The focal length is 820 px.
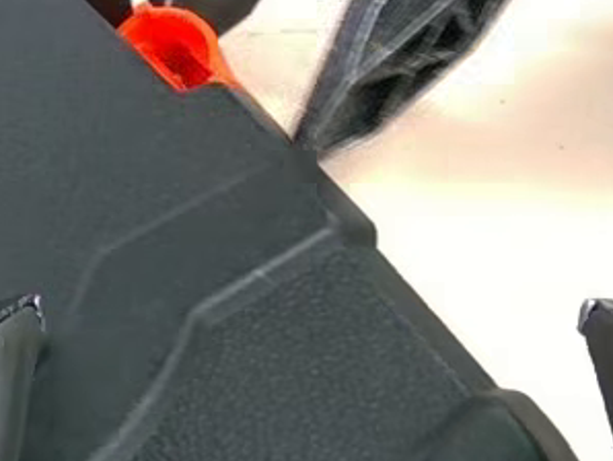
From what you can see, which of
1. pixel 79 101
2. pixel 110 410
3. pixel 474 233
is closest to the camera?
pixel 110 410

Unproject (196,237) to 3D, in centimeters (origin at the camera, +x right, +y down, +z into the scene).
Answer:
(-1.7, 0.1, 12.2)

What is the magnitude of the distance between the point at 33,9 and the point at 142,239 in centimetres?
5.6

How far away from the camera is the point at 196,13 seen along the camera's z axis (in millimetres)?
163

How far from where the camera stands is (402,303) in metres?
0.124

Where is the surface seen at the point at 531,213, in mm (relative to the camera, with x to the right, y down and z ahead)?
(52, -4, 191)

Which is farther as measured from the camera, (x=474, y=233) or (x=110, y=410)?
(x=474, y=233)

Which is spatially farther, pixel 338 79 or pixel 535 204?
pixel 535 204

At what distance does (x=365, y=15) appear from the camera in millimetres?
134

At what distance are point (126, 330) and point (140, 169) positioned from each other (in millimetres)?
30

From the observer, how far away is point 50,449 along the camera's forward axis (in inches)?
3.86

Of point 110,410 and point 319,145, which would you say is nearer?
point 110,410

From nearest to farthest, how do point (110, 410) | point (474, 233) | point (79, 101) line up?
point (110, 410) < point (79, 101) < point (474, 233)

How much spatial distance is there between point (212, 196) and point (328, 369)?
3.3cm

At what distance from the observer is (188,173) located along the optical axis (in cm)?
13.0

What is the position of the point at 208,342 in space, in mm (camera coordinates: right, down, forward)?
(-14, 16, 113)

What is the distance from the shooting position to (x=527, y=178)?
0.198m

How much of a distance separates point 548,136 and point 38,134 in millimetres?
130

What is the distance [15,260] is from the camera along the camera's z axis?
0.114 m

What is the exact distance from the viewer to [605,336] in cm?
9.8

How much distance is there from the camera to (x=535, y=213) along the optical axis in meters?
0.192

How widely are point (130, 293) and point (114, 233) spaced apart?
1.1 centimetres

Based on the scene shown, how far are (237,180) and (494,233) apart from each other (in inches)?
2.97
